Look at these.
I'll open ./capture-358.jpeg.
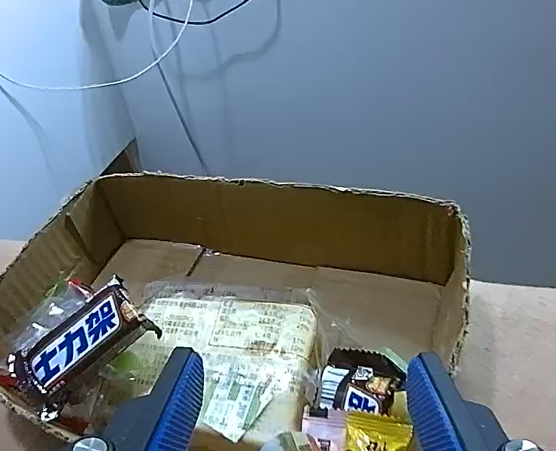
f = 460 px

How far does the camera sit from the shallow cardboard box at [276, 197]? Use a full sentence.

The shallow cardboard box at [276, 197] appears at a camera distance of 27.5 centimetres.

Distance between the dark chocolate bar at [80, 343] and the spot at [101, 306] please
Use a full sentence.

The actual distance between the dark chocolate bar at [80, 343] and the spot at [101, 306] is close to 2.1 centimetres.

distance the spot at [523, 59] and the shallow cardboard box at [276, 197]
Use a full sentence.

The actual distance between the spot at [523, 59] and the shallow cardboard box at [276, 197] is close to 43.9 centimetres.

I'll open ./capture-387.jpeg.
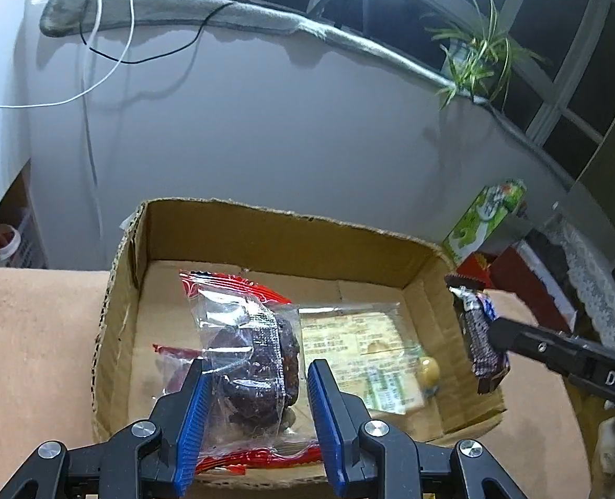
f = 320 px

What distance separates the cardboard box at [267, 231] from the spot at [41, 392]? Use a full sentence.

The cardboard box at [267, 231] and the spot at [41, 392] are 19.5 centimetres apart.

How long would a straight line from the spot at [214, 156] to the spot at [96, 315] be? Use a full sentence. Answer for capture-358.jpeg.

Measured in 3D, the distance from the spot at [214, 156] to the spot at [96, 315] is 60.1 centimetres.

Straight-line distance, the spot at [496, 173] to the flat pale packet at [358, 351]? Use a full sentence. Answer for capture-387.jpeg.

Measured in 3D, the distance from the spot at [496, 173] to the flat pale packet at [358, 351] is 84.1 centimetres.

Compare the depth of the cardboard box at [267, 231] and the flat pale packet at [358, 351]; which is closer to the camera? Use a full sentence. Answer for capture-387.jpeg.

In the depth comparison of the cardboard box at [267, 231] and the flat pale packet at [358, 351], the closer one is the flat pale packet.

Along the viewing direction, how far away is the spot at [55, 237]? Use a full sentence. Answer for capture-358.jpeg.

Relative to the camera, the spot at [55, 237] sits at a depth of 29.5 centimetres.

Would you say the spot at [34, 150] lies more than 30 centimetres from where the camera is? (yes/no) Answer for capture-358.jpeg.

yes

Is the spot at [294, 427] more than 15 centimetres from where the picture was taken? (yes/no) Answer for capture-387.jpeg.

no

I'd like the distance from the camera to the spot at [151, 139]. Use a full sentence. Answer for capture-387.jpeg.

The distance between the camera and the spot at [151, 139] comes out to 52.3 centimetres.

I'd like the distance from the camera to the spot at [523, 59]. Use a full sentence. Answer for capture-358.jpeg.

The z-distance from the camera to the spot at [523, 59] is 50.9 centimetres.

